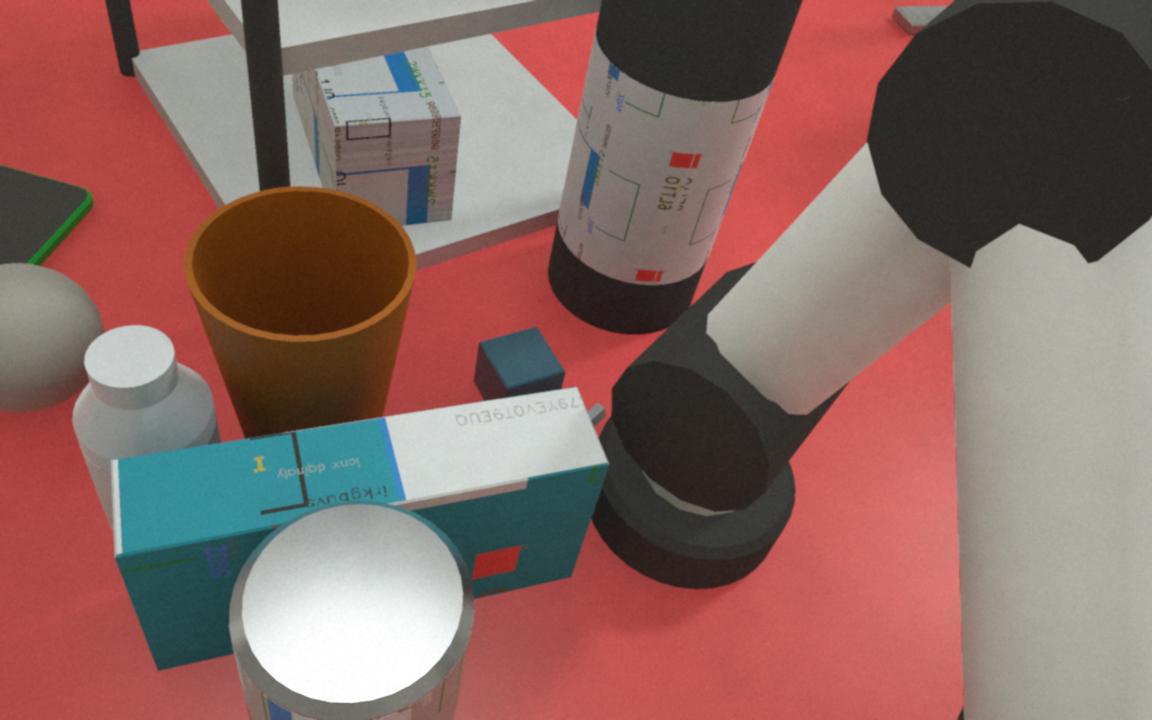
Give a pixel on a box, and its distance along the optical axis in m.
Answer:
(384, 132), 0.495 m

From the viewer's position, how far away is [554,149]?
0.62 m

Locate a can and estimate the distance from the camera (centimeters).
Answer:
(353,617), 28.9 centimeters

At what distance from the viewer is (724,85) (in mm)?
422

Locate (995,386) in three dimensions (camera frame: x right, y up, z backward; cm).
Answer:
(11.5, -0.7, -26.1)

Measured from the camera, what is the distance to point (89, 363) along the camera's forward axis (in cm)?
34.2

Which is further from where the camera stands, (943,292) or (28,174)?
(28,174)

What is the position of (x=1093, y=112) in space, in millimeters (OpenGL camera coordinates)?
(121, 58, -223)

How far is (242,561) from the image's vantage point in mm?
335

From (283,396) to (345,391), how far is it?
24 millimetres

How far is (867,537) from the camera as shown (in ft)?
1.56

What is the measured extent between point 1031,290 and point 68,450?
0.40 m

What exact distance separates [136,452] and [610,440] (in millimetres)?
201

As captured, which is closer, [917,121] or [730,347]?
[917,121]

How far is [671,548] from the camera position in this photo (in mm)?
416

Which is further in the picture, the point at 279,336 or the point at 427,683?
the point at 279,336

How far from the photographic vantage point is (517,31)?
28.84 inches

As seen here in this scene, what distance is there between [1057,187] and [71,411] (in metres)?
0.42

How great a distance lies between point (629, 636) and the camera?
42.0 cm
